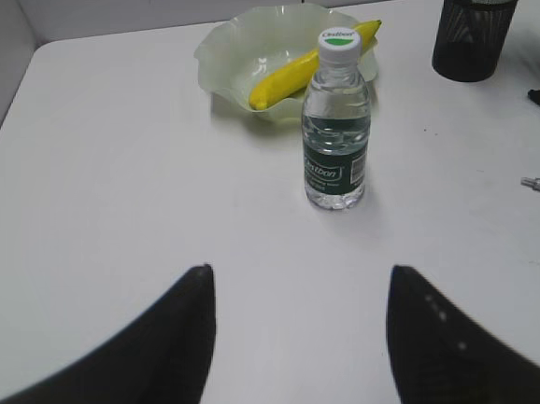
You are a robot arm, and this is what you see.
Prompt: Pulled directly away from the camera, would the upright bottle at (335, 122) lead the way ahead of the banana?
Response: no

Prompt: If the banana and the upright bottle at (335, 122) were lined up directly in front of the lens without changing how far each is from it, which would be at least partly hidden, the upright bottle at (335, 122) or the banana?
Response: the banana

